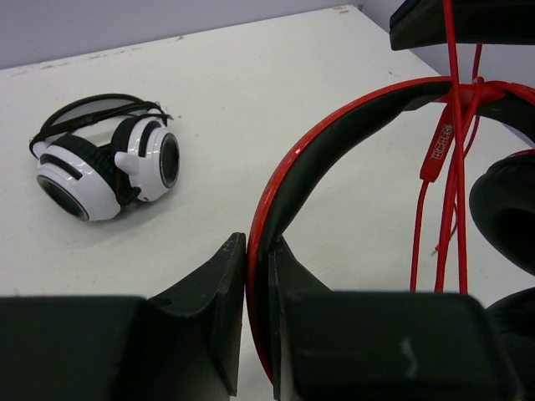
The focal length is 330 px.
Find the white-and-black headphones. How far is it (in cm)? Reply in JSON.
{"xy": [92, 180], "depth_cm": 32.1}
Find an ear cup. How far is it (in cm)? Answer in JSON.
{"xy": [121, 135], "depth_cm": 34.3}
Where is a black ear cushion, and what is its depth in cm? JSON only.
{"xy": [502, 195], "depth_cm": 15.8}
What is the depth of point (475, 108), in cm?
13.9
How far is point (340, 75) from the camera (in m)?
0.620
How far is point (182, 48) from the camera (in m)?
0.598
